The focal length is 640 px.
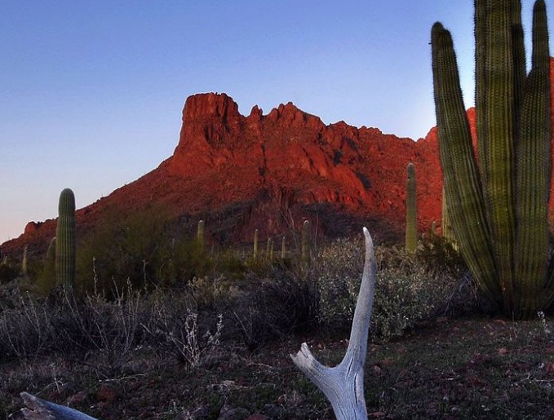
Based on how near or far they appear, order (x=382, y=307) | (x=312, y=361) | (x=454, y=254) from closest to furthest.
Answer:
(x=312, y=361), (x=382, y=307), (x=454, y=254)

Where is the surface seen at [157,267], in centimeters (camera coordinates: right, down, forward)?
(-275, 133, 1466)

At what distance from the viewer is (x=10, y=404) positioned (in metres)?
3.99

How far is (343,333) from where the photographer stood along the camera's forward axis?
7228 mm

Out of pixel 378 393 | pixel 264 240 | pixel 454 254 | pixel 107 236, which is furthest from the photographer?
pixel 264 240

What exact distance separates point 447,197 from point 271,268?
3.06m

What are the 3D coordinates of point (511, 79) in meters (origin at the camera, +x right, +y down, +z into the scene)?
(3.24, -1.78, 8.90)

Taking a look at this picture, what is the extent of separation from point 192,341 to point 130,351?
1204 millimetres

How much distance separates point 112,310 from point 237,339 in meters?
1.78

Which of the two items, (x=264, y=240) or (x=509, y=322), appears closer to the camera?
(x=509, y=322)

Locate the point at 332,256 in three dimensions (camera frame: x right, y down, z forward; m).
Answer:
(0.89, 0.75, 10.17)

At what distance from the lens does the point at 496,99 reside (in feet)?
29.2

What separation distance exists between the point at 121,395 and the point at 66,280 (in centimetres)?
1010

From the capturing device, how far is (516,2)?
389 inches

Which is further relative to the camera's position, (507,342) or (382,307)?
(382,307)

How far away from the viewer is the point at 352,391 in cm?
220

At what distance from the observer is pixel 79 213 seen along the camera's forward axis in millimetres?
69074

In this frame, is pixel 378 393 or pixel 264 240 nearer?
pixel 378 393

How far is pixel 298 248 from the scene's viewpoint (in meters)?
11.6

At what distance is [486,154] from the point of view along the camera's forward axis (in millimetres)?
8893

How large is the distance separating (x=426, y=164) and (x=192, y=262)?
5736 centimetres

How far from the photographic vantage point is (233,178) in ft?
235

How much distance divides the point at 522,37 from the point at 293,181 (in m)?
60.5
